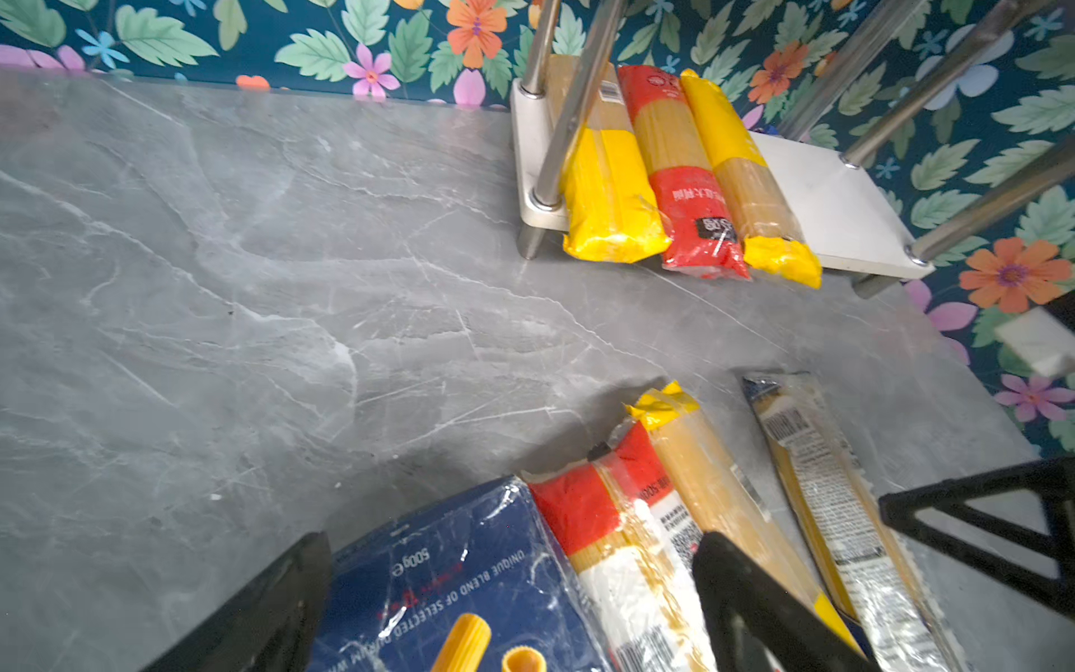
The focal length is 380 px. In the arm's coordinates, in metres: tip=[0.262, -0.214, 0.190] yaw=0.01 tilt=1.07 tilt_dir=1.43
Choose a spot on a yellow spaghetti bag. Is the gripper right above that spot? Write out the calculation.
Yellow spaghetti bag: at (778, 253)
Spot straight below the gripper: (462, 575)
Gap right in the picture ≈ 0.258 m
Gap up in the picture ≈ 0.230 m
Picture right, in the arm's axes = (cos(yaw), sin(yaw)) = (cos(0.01), sin(0.01)) = (1.000, 0.010)
Picture up, in the arm's axes = (-sin(yaw), cos(yaw)) = (-0.010, 1.000)
Move = gap right · picture right + gap up · picture up = 0.258 · (1.000, 0.010) + 0.230 · (-0.010, 1.000) = (0.256, 0.233) m
Goal = tip + move = (0.262, -0.214) + (0.256, 0.233) = (0.518, 0.019) m
Length of the move = √(0.256² + 0.233²) = 0.346 m
Lined up (within 0.02 m)? 0.346 ≥ 0.02, so no
